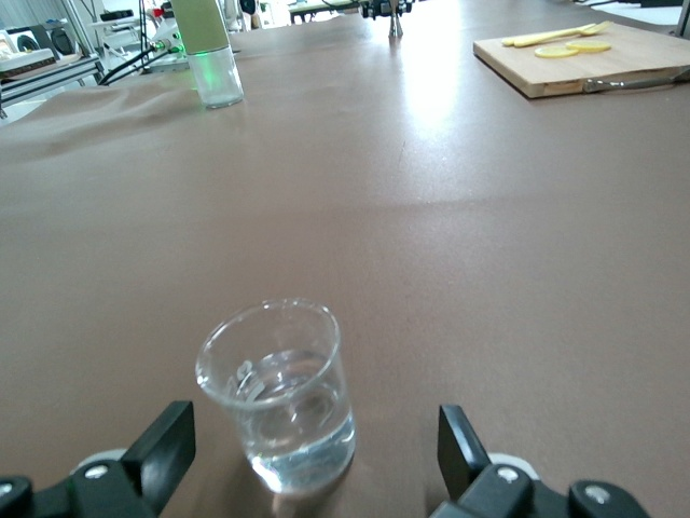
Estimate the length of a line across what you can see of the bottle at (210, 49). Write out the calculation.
Actual span ≈ 6.7 cm
Edges: (187, 56), (229, 44)
Span in the image = √((229 − 187)² + (56 − 44)²) = 44 px
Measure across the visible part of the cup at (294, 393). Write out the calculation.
Actual span ≈ 7.3 cm
Edges: (240, 310), (343, 469)
Span in the image = √((343 − 240)² + (469 − 310)²) = 189 px
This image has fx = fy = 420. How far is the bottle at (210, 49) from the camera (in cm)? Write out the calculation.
Depth = focal length × actual span ÷ span in the image = 420 × 6.7 ÷ 44 = 64.0 cm
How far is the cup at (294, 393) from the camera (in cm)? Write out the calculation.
Depth = focal length × actual span ÷ span in the image = 420 × 7.3 ÷ 189 = 16.2 cm
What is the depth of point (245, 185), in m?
0.40
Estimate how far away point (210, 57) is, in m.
0.64
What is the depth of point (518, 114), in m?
0.46
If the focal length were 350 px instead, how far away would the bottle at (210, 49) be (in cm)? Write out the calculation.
Depth = focal length × actual span ÷ span in the image = 350 × 6.7 ÷ 44 = 53.3 cm
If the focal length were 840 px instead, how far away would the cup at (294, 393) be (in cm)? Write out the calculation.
Depth = focal length × actual span ÷ span in the image = 840 × 7.3 ÷ 189 = 32.4 cm
